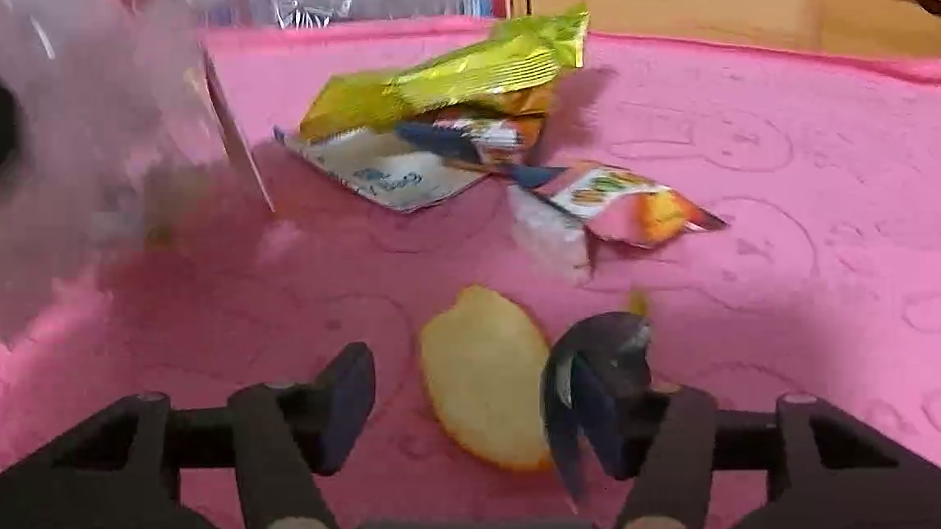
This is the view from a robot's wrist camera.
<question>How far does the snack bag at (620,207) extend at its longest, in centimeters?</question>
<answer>I'd say 6.8 centimeters.</answer>
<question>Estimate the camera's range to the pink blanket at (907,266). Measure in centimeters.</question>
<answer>20.8 centimeters or so.</answer>
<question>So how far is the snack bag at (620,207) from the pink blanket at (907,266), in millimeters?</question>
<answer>~129 millimeters</answer>
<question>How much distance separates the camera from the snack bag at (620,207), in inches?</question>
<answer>8.4 inches, roughly.</answer>
